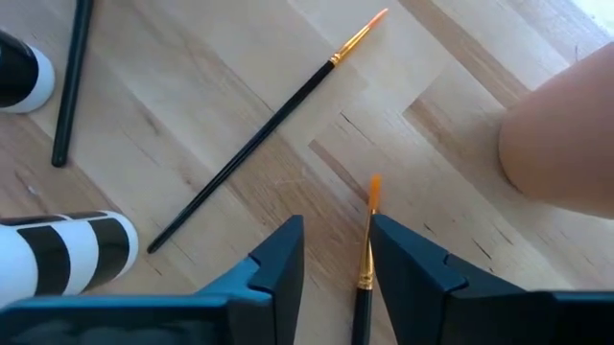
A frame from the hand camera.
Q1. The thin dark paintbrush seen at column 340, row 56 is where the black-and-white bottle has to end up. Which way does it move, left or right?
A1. right

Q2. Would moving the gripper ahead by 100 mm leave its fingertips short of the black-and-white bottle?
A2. Nope

